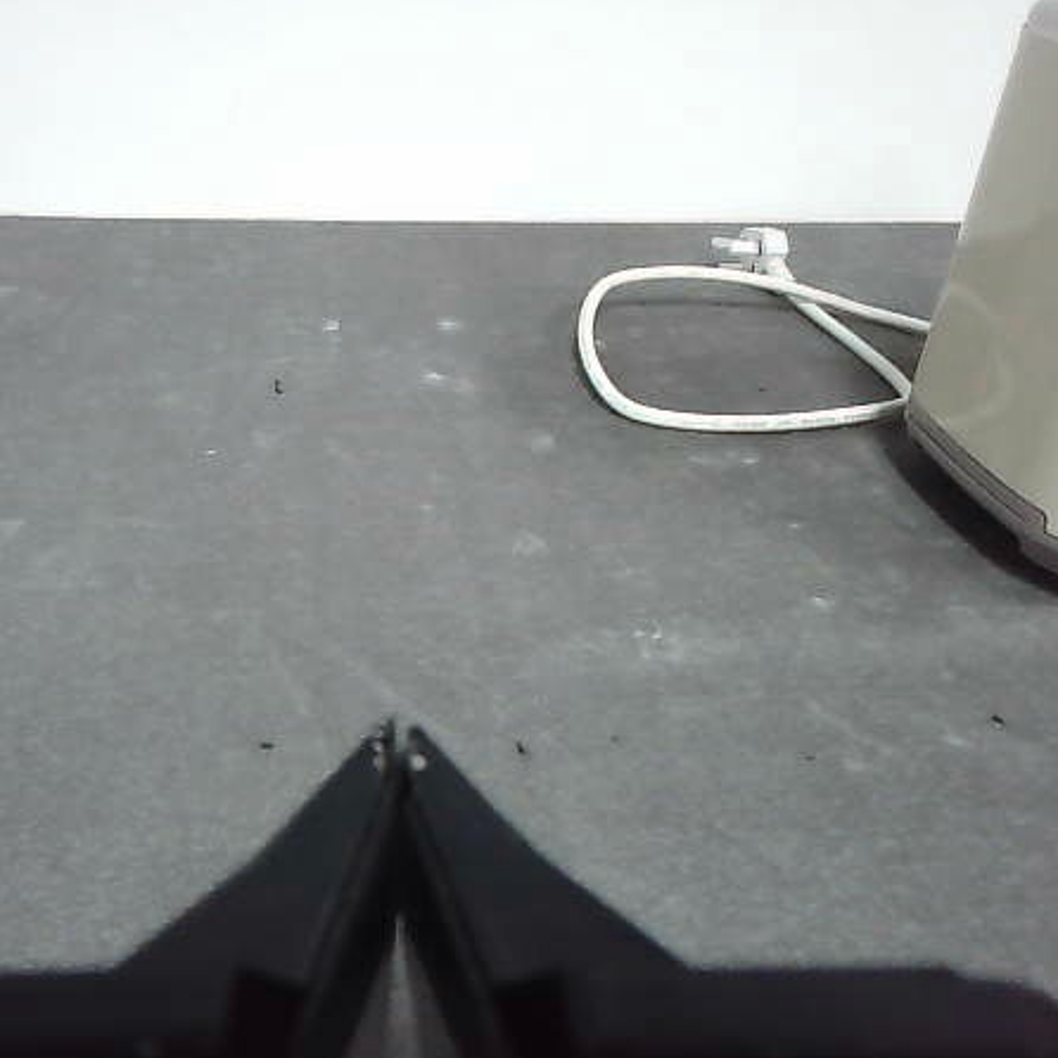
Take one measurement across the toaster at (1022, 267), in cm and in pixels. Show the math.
True span ≈ 18.1 cm
Endpoints: (1022, 34), (1022, 549)
Span in pixels = 549 - 34 = 515 px
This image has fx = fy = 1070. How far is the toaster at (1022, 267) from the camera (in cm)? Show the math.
Depth = focal length * true span / span in pixels = 1070 * 18.1 / 515 = 37.6 cm
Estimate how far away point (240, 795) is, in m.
0.29
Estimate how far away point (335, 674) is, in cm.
33.4
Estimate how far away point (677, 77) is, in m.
0.72
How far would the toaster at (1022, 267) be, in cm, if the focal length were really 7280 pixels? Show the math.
Depth = focal length * true span / span in pixels = 7280 * 18.1 / 515 = 255.9 cm
